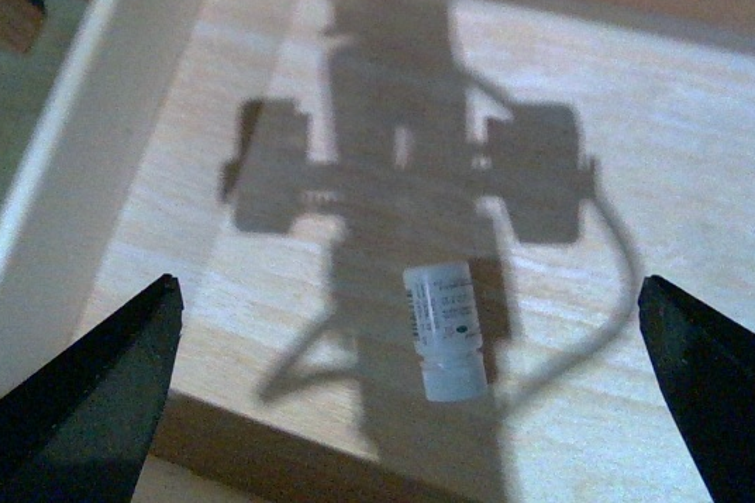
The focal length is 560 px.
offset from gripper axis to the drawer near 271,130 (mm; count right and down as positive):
(-55, 58)
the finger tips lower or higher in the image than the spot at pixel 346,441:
higher
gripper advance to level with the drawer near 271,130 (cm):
19
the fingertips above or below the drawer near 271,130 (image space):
below
